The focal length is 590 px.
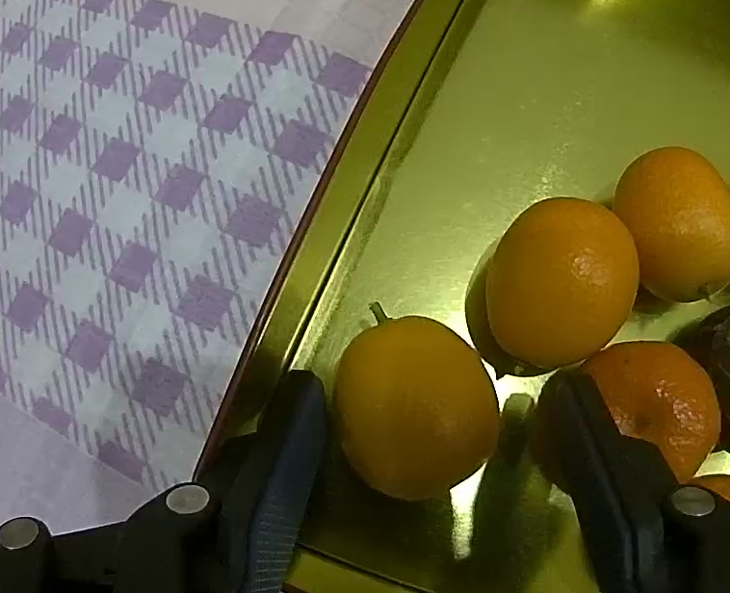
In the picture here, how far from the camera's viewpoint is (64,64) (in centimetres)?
17.6

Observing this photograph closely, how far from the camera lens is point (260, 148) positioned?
165 millimetres

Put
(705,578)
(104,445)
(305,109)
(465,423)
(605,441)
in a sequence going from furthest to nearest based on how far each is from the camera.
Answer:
(305,109) > (104,445) > (465,423) > (605,441) > (705,578)

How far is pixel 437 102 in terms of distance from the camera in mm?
166

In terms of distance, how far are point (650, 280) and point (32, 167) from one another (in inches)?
7.33

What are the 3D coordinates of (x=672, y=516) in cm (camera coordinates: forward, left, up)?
(7.3, -4.3, -3.3)

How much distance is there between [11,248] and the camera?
161mm

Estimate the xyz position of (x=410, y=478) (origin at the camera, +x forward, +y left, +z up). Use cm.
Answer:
(11.8, -0.9, -3.8)

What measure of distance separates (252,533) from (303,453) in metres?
0.028

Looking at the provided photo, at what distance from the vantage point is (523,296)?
4.98 inches

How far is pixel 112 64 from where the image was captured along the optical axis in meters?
0.175

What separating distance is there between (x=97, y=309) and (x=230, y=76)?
81 millimetres

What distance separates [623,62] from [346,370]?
5.33 inches

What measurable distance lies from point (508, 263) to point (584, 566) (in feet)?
0.273

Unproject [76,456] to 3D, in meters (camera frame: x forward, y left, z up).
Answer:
(0.147, 0.081, -0.046)

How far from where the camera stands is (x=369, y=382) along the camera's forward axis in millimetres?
119

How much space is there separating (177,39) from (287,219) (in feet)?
0.250

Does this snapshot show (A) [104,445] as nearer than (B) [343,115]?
Yes

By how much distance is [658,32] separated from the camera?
0.566 feet

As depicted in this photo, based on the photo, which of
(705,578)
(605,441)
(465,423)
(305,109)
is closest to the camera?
(705,578)

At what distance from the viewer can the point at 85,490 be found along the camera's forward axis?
0.145 metres

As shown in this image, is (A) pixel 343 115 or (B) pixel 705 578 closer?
(B) pixel 705 578

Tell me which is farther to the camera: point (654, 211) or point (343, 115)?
point (343, 115)
